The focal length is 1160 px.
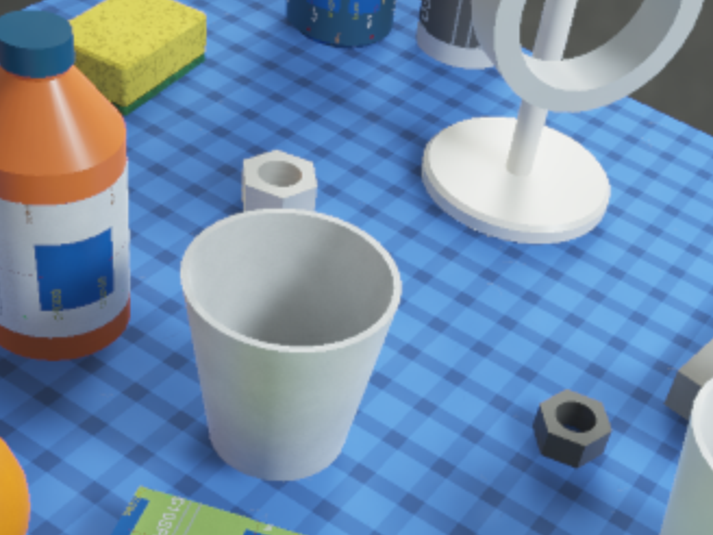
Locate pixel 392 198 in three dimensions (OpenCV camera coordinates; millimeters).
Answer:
(21, -40, 687)

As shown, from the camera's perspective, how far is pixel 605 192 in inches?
27.36

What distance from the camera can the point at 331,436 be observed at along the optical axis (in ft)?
1.65

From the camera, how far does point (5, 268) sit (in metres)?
0.53

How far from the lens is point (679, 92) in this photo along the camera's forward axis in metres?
2.07

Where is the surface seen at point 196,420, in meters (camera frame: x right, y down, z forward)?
(-0.073, 0.070, 0.539)

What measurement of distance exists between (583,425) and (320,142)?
10.24 inches

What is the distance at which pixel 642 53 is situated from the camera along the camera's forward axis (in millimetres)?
508

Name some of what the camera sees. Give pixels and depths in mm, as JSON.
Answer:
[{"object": "sponge", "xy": [138, 46], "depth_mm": 712}]

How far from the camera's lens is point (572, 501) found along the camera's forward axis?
525mm

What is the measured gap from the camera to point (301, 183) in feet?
2.14

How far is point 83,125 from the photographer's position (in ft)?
1.63
